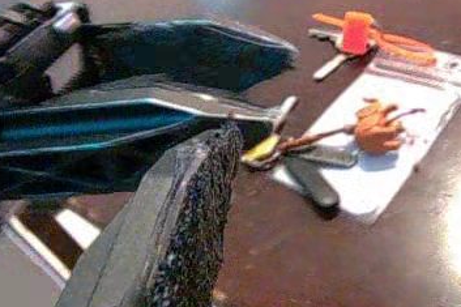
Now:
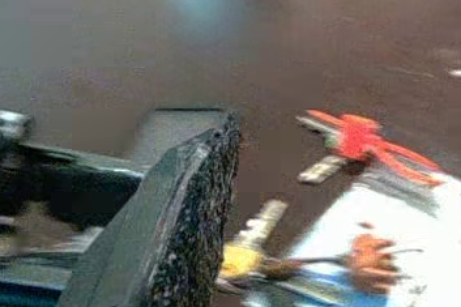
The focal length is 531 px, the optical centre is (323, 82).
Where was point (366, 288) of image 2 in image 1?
[375, 147]
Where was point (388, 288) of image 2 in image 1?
[395, 144]
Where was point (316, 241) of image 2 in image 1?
[328, 119]
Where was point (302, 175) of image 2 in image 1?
[314, 76]
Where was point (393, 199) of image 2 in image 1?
[396, 79]
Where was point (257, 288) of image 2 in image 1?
[282, 162]
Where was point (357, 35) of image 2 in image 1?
out of view
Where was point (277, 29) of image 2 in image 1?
out of view
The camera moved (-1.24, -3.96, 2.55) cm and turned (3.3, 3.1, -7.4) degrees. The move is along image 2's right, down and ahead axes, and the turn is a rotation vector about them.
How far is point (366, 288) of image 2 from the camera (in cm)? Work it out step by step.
In image 1: (375, 147)
Lens distortion: small
With the camera's turn undone = (375, 147) rotated by (-3.3, -3.1, 7.4) degrees = (336, 182)
Parallax in y = 182 − 288 = -106 px
Pixels from centre = 182 − 82 = 100 px
Depth = (focal length × move down − pixels from centre × move ahead) / parallax = (531 × (-3.96) − 100 × 2.55) / (-106) = (-2102.76 − 255) / (-106) = -2357.76 / (-106) = 22.2 cm
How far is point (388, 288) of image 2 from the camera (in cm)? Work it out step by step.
In image 1: (395, 144)
Lens distortion: small
With the camera's turn undone = (395, 144) rotated by (-3.3, -3.1, 7.4) degrees = (356, 182)
Parallax in y = 182 − 288 = -106 px
Pixels from centre = 182 − 82 = 100 px
Depth = (focal length × move down − pixels from centre × move ahead) / parallax = (531 × (-3.96) − 100 × 2.55) / (-106) = (-2102.76 − 255) / (-106) = -2357.76 / (-106) = 22.2 cm
